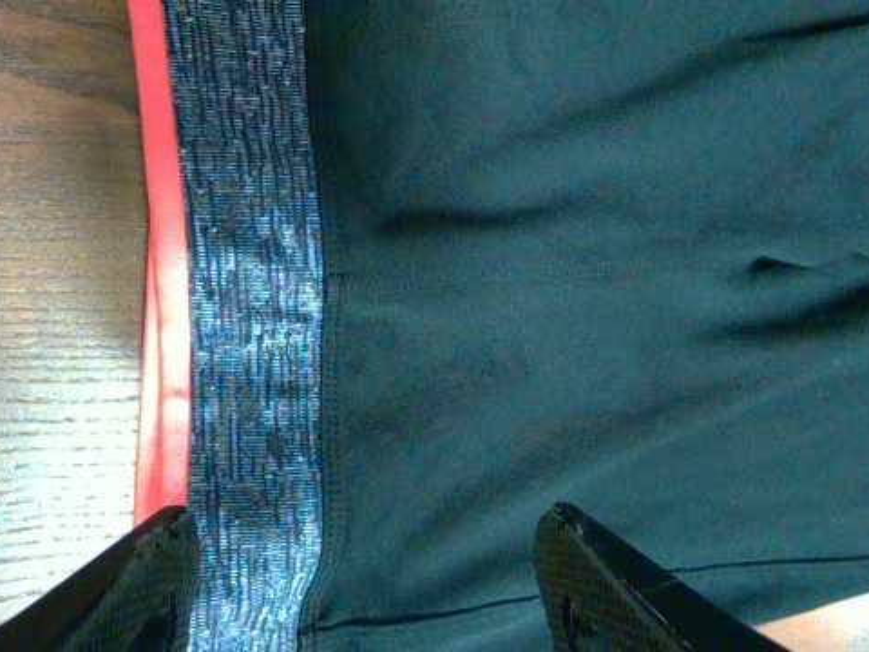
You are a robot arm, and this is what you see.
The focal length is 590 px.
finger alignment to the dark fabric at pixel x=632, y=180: right 9 cm, up 3 cm
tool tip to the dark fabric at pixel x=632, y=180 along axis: 13 cm
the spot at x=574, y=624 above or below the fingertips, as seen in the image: below
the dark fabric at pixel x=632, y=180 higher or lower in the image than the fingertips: higher
